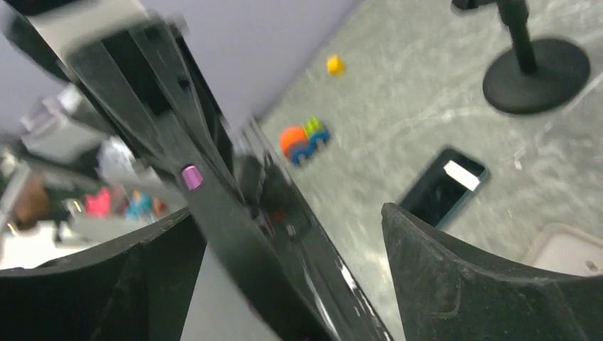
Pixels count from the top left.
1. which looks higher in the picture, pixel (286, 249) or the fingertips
In the picture, the fingertips appear higher than pixel (286, 249).
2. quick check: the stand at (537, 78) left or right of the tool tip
Right!
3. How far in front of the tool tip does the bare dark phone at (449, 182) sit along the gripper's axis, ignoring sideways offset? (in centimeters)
Estimated 16.6 centimeters.
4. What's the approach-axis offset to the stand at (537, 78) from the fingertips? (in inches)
Looks like 9.6 inches.
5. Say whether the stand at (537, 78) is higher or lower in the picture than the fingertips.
In the picture, the stand at (537, 78) appears higher than the fingertips.
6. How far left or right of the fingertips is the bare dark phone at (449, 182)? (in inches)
Maybe 7.6 inches right.
